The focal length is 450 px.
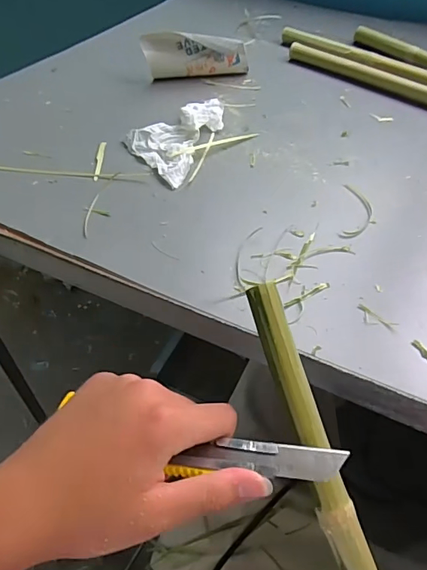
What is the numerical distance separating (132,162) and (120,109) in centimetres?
10.6

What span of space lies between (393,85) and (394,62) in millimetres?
55

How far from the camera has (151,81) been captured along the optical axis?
0.516 meters

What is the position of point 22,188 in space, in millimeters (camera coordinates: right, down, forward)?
(-160, -81, 378)

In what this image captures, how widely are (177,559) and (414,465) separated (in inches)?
12.98

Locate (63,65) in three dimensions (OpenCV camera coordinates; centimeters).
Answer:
(-16.5, -24.2, 49.7)

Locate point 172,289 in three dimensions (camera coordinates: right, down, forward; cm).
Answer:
(-2.8, 0.3, 31.2)

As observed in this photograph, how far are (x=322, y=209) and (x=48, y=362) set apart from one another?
1.000 metres

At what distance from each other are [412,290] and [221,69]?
1.141 ft

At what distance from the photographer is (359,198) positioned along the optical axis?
15.51 inches

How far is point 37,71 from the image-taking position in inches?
19.13

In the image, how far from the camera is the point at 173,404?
0.244 meters

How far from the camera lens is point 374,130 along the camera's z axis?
0.475 meters

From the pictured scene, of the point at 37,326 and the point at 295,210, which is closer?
the point at 295,210

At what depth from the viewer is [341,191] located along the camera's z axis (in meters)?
0.399

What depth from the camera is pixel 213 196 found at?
385mm

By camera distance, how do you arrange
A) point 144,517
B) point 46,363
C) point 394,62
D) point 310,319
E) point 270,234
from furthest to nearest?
point 46,363, point 394,62, point 270,234, point 310,319, point 144,517

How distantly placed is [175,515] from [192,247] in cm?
18.4

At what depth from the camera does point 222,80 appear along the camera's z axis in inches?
20.76

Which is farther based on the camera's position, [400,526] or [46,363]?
[46,363]

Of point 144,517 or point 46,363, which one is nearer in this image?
point 144,517

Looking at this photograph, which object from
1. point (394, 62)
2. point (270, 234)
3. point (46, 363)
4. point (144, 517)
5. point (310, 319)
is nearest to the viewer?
point (144, 517)

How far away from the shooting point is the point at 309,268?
1.095 ft
